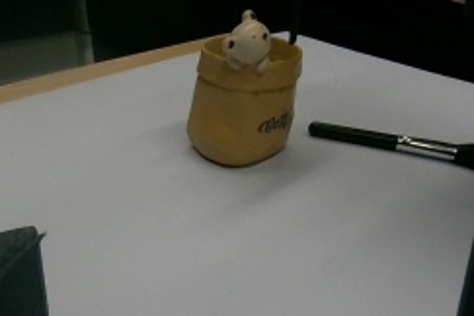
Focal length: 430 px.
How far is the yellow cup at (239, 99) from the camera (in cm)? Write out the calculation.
Physical size ≈ 7.4 cm
Endpoints: (194, 92), (292, 109)
Apparent size = √((292 − 194)² + (109 − 92)²) = 99 px
Depth = focal length × physical size ÷ apparent size = 430 × 7.4 ÷ 99 = 32.1 cm
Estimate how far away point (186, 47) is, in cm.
59.7
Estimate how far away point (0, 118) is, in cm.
37.2
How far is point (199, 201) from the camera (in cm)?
28.6
